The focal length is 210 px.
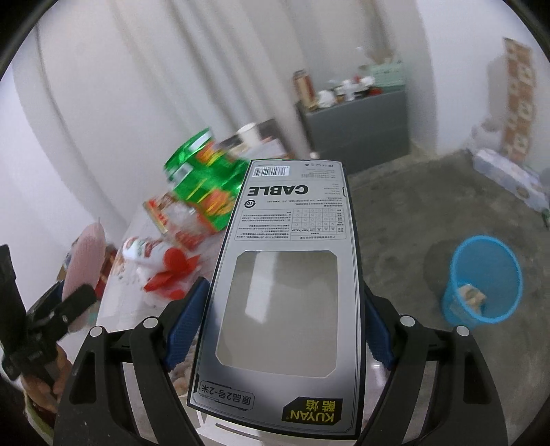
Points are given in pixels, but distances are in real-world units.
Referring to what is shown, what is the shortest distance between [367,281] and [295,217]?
64.5 cm

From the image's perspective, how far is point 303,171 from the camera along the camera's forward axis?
15.0cm

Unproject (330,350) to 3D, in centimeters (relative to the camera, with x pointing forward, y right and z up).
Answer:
(8.0, 2.2, -5.4)

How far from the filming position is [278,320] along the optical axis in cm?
9.3

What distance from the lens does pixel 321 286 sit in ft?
0.326

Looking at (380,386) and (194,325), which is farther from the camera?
(380,386)

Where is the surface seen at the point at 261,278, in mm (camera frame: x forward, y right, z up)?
(106, -9, -26)

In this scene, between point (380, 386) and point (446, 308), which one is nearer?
point (380, 386)

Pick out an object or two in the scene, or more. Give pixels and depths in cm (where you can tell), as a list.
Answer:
- concrete floor [406,220]: 76.0 cm
- blue mesh wastebasket [481,281]

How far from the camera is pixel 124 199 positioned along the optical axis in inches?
40.66

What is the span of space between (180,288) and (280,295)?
252mm

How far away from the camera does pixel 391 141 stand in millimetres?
952

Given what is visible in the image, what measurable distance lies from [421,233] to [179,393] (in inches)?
34.24

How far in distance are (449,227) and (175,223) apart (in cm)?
92.7

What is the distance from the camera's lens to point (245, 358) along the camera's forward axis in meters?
0.083

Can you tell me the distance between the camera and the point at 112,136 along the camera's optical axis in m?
0.800

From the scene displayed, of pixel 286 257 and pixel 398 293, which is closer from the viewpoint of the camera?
pixel 286 257

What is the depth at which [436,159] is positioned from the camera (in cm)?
90.9
